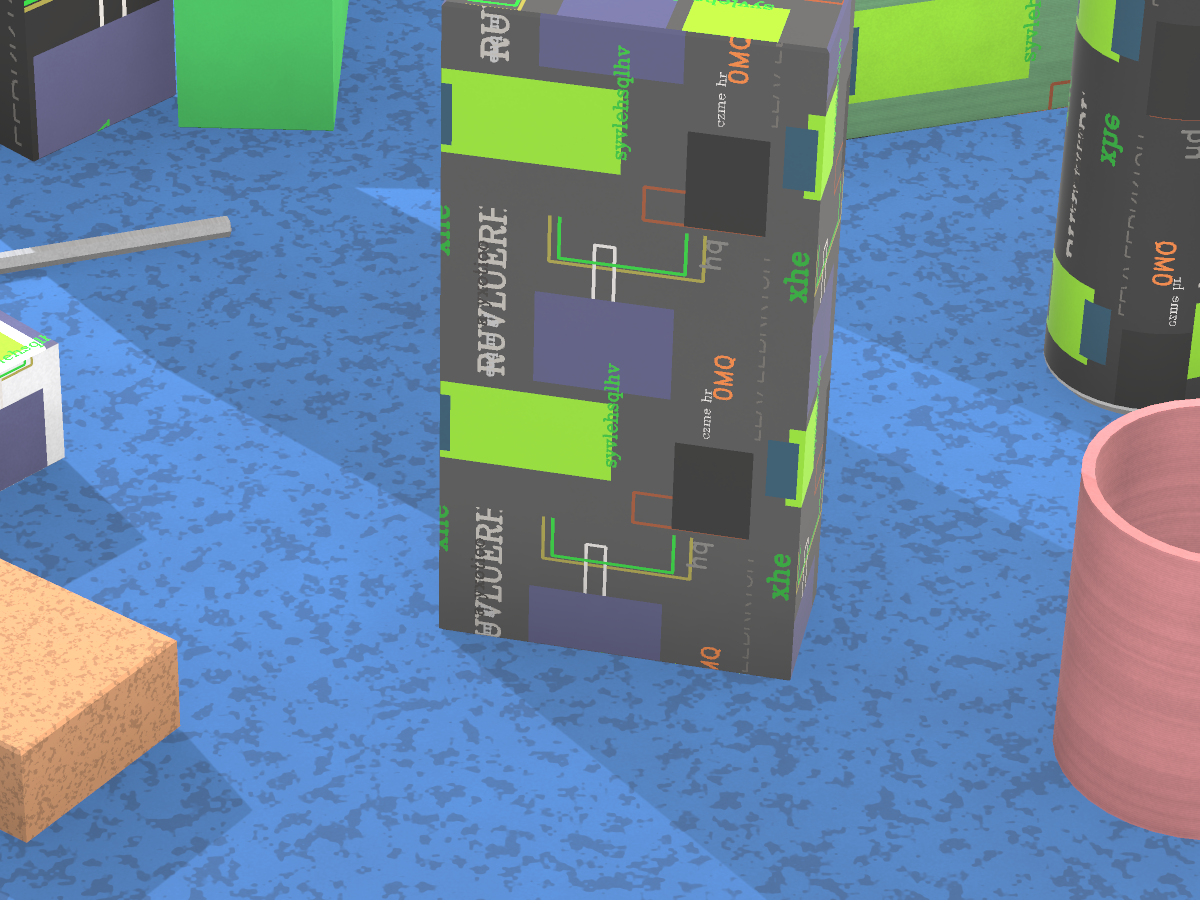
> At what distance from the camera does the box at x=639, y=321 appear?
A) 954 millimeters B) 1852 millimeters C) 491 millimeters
A
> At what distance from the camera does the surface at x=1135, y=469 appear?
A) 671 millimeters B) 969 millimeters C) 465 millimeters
B
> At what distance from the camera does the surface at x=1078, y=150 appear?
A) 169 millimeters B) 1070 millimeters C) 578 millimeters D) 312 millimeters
B
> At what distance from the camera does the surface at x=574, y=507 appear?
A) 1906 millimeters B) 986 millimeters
B
